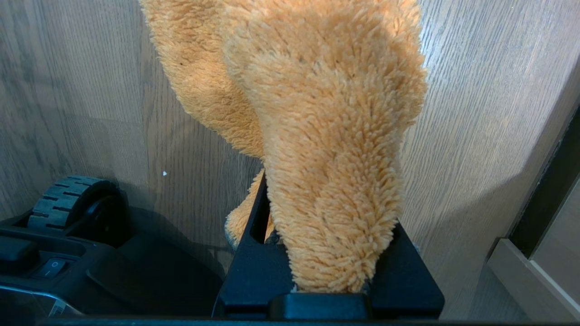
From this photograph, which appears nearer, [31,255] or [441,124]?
[31,255]

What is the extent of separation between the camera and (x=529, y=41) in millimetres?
394

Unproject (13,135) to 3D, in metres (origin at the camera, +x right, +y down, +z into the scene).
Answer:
(-0.463, -0.044, 0.482)

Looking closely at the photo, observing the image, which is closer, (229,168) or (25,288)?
(25,288)

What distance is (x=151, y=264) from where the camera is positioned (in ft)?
1.377

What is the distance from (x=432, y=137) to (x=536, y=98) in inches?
6.08

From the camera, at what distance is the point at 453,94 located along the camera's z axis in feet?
1.385

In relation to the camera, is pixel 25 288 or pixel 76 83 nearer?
pixel 25 288

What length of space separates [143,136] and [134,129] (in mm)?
17

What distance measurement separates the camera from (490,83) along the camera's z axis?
41.5cm

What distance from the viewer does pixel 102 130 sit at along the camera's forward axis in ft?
1.539

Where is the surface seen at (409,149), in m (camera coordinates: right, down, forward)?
(0.187, -0.020, 0.455)

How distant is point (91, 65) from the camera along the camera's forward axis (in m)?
0.431

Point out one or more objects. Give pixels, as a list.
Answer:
- cloth (326, 112)

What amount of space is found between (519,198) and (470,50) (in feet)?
0.869

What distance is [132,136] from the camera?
47.0 centimetres

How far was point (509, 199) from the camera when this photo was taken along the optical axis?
1.577 feet

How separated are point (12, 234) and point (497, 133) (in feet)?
2.166
